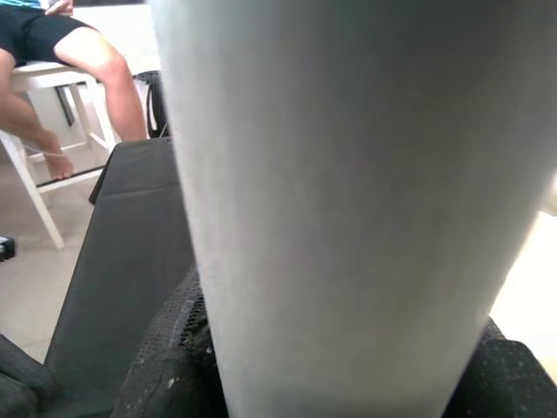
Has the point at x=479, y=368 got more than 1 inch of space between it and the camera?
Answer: Yes.
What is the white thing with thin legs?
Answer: It is a white chair or stool.
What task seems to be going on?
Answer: Holding a smooth grey object
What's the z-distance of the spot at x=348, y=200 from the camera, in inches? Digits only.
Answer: 1.7
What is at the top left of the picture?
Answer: It is a seated person wearing dark shorts.
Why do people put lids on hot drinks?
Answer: To prevent spills and keep heat in
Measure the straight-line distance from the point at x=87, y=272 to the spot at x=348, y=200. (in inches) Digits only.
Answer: 13.8
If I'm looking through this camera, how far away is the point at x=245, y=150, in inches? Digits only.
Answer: 1.8
